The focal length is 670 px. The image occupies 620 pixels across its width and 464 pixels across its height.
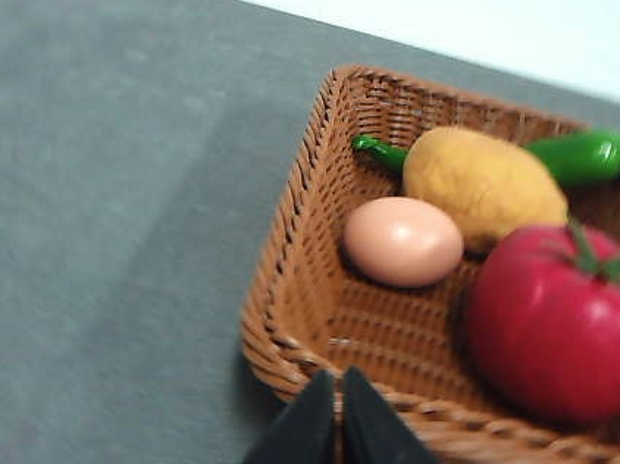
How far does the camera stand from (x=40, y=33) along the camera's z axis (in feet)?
1.647

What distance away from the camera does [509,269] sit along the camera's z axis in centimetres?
26.3

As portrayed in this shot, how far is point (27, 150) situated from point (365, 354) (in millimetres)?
220

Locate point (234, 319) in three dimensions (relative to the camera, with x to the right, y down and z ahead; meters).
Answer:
(-0.034, 0.039, 0.302)

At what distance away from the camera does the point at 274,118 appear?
48.0cm

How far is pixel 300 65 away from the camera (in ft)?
1.903

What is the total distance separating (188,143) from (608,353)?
0.912 feet

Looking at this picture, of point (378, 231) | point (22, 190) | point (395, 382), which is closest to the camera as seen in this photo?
point (395, 382)

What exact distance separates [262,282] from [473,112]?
0.856ft

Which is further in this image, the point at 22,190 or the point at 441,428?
the point at 22,190

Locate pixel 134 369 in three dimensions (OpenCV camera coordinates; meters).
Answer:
(-0.069, 0.054, 0.266)

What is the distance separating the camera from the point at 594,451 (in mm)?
201

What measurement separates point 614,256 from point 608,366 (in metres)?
0.052

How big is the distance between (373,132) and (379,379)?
20.8cm

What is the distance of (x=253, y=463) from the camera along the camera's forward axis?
89 mm

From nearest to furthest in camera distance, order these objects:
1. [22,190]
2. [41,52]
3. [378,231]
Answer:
[378,231] < [22,190] < [41,52]

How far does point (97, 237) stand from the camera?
0.326m

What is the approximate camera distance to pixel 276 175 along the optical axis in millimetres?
416

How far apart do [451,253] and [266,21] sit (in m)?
0.416

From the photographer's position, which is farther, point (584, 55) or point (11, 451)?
point (584, 55)

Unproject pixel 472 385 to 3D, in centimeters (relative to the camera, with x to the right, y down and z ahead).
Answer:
(7.1, 6.7, 29.0)

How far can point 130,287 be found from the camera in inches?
11.95
